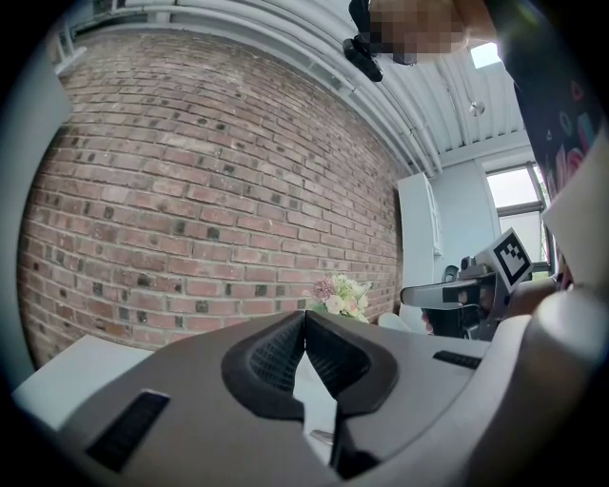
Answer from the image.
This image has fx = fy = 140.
Question: The surface at (323, 205): more than 100 cm from the lens or not?
Answer: Nope

Question: Judging from the image, how far is the surface at (173, 243) from the surface at (387, 147) in centimetres? Just the number.
Answer: 211

Question: How far off is the surface at (287, 308) from whoever took this picture in centimetres? Just the number.
Answer: 55

